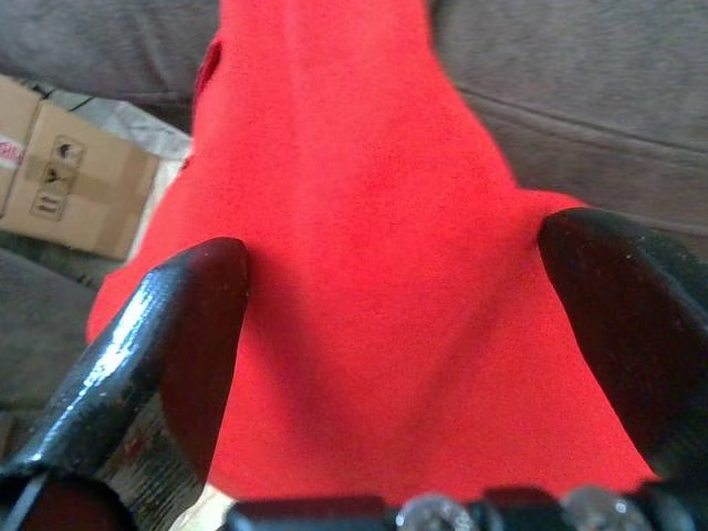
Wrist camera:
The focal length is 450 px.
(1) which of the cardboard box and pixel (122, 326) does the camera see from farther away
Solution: The cardboard box lies farther out.
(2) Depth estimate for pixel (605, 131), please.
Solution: 15.9 cm, roughly.
